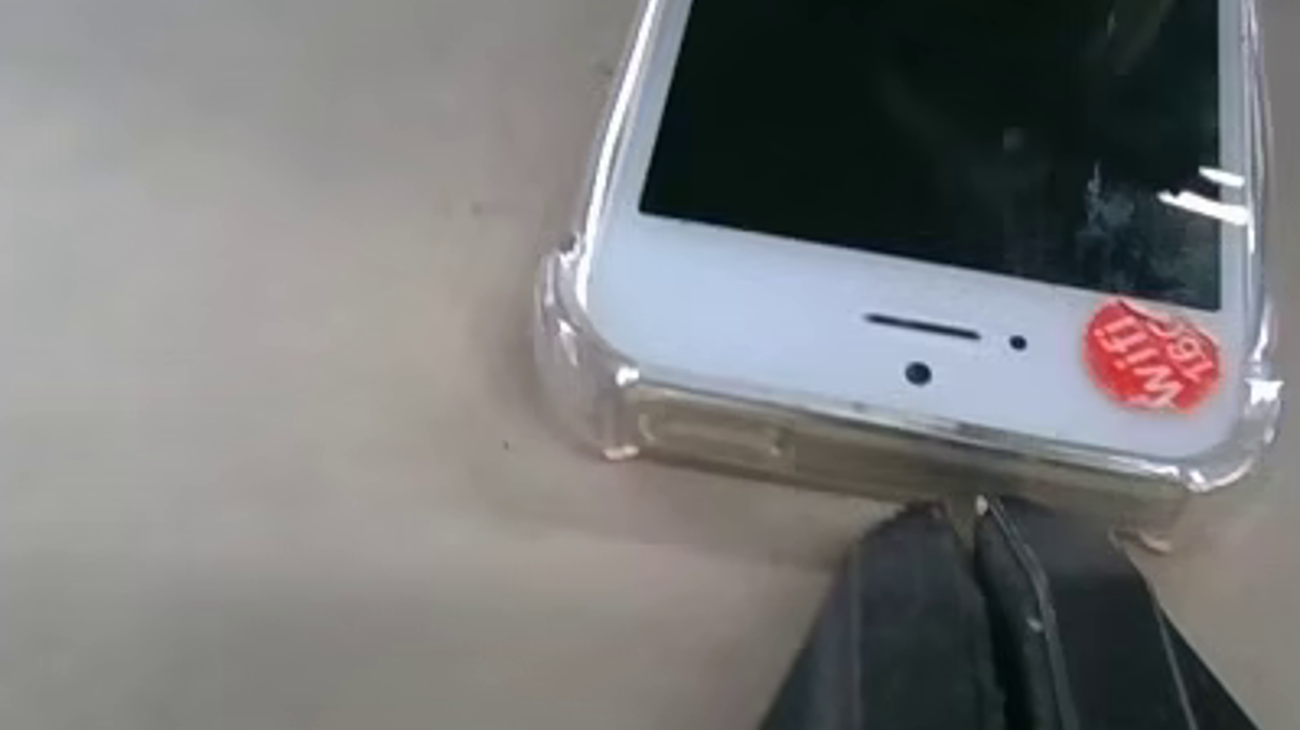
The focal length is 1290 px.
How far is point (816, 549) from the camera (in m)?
0.106
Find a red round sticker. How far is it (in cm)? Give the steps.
Pixel: (1155, 356)
Endpoints: (1081, 337), (1217, 385)
Size in the image = √((1217 - 1081)² + (385 - 337)²) = 144 px
True size ≈ 1.2 cm
Depth = focal length × true size / size in the image = 1290 × 1.2 / 144 = 10.8 cm
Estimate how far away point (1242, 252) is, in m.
0.111
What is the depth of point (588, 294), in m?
0.100
